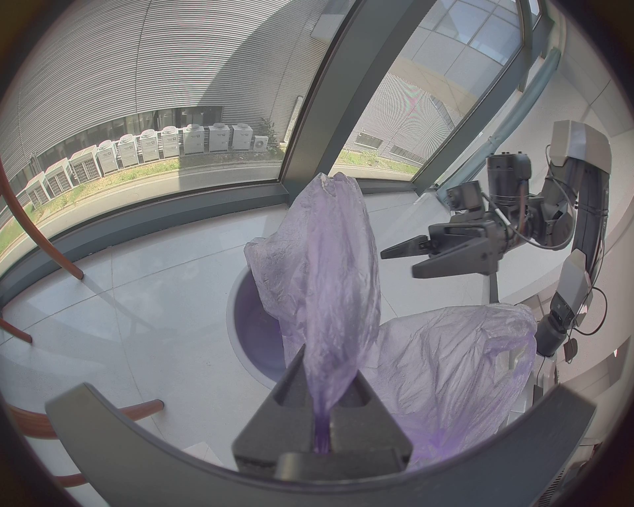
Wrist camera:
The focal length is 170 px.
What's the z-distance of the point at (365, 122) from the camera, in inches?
About 25.5 in.

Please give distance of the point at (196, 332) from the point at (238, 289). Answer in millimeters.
About 260 mm.

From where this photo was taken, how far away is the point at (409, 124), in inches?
About 30.6 in.

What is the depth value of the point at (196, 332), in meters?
About 0.333 m.

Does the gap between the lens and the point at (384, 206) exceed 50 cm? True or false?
True.

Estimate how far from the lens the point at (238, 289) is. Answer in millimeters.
About 211 mm.

